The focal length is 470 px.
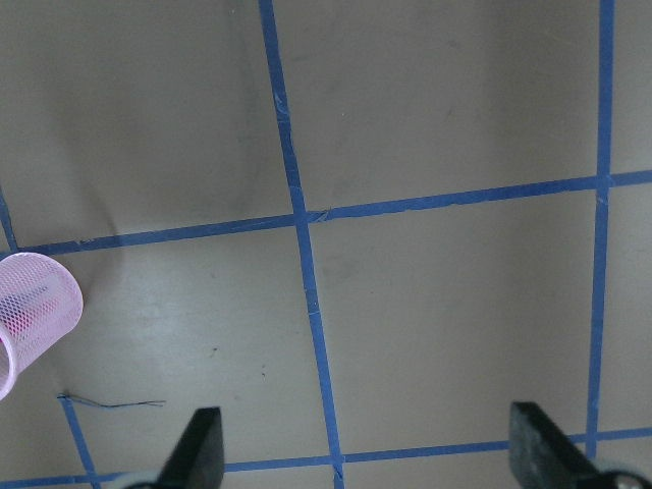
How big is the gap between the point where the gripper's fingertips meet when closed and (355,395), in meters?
0.283

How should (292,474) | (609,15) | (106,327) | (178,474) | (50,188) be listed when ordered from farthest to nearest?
(292,474)
(106,327)
(50,188)
(609,15)
(178,474)

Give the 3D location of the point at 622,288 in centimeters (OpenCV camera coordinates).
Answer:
(24.4, 3.7, 39.0)

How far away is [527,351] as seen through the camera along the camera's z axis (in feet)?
1.350

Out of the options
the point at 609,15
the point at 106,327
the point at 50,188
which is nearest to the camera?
the point at 609,15

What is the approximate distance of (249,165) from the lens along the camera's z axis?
1.221 feet

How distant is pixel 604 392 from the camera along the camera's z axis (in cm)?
42.1

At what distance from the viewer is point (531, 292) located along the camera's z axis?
0.395 metres

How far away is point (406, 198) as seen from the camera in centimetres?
37.5

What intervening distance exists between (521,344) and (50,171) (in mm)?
417

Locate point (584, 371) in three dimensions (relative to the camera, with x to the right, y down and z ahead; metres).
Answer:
(0.225, 0.111, 0.415)

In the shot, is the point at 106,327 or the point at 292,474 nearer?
the point at 106,327

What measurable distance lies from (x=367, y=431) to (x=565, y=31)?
36.8cm

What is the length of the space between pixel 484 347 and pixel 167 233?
0.287 m

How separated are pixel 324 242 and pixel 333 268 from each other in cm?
2.3

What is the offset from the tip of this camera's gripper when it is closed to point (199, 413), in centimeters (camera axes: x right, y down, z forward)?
(-5.0, -0.8, -2.0)

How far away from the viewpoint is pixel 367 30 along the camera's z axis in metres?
0.340

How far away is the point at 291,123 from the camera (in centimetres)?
36.1

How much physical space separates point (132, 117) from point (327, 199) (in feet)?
0.533

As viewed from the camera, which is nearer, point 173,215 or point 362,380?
point 173,215

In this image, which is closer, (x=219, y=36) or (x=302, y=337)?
(x=219, y=36)

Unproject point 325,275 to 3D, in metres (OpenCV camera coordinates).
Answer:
(-0.002, 0.026, 0.398)

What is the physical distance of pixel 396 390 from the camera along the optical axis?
0.428 m

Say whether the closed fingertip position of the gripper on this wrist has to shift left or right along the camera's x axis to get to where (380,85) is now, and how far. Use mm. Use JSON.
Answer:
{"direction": "right", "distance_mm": 27}

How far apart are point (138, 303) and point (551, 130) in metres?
0.364

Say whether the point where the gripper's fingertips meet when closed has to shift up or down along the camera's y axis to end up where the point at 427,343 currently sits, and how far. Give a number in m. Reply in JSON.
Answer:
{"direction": "down", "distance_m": 0.029}

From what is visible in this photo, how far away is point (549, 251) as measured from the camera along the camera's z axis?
1.258ft
